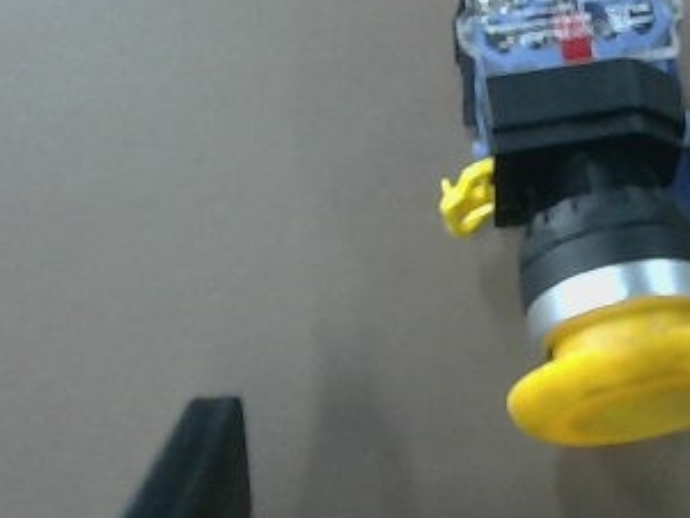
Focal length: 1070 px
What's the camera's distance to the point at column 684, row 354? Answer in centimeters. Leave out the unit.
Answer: 14.2
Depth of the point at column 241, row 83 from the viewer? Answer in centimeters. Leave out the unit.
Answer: 20.5
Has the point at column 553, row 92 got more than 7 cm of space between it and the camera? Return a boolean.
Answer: true
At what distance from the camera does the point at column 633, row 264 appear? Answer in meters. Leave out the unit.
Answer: 0.150
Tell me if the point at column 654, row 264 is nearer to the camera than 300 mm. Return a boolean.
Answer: true
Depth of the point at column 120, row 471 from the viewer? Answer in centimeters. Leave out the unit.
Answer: 18.2
